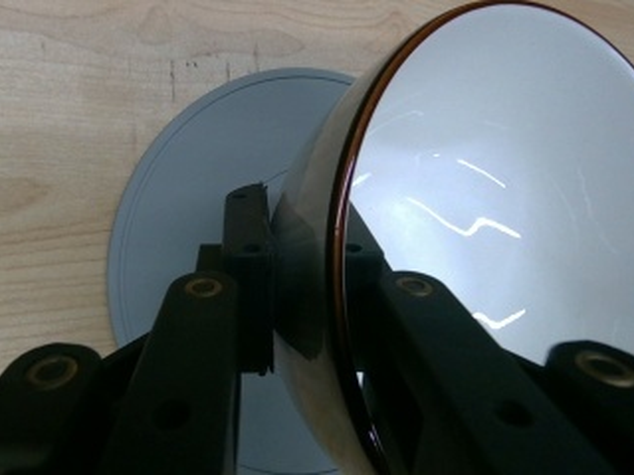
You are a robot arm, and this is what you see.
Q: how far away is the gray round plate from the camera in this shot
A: 6.4 inches
